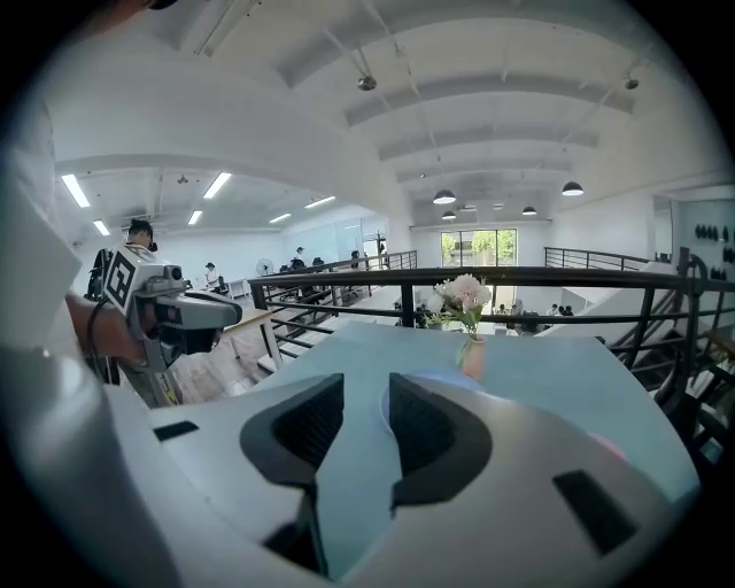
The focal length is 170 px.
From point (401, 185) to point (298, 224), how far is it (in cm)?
386.2

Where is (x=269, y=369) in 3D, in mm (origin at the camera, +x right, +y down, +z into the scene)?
(-1050, 865, 1652)

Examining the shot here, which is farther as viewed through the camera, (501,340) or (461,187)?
(461,187)

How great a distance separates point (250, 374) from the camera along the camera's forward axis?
5.274 ft

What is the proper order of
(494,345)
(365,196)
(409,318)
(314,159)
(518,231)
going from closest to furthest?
(494,345) < (409,318) < (314,159) < (365,196) < (518,231)

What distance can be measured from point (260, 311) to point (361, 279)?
3.156ft

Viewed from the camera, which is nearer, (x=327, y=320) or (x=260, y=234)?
(x=327, y=320)

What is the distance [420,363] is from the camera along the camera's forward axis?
529 millimetres

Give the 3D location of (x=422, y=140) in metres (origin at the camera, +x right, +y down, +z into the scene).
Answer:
(1.347, -3.559, 3.233)

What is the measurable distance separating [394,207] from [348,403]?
221.53 inches

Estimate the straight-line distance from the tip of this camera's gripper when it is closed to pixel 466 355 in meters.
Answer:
0.425

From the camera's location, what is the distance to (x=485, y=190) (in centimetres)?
494.9

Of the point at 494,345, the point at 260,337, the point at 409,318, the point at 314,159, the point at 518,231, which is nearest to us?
the point at 494,345

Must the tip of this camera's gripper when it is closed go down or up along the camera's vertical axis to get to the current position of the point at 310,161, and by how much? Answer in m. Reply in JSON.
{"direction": "up", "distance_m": 1.930}

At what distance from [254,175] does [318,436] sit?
233.3 centimetres

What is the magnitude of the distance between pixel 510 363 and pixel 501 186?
282.11 inches

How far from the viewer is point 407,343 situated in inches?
25.96

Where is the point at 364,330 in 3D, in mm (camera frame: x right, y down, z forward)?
(-4, 194, 823)

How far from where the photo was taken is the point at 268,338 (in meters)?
1.308

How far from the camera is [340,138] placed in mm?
2583

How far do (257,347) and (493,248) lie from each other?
24.984ft

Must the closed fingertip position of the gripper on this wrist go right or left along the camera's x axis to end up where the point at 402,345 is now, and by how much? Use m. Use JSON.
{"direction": "right", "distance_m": 0.154}

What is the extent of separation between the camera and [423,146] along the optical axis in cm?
330.4

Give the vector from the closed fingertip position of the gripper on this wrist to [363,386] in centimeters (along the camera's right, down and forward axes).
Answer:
(0.2, 22.5, 35.4)

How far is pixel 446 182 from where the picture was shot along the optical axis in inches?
195.64

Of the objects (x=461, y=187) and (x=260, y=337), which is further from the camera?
(x=461, y=187)

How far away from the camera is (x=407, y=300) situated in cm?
86.6
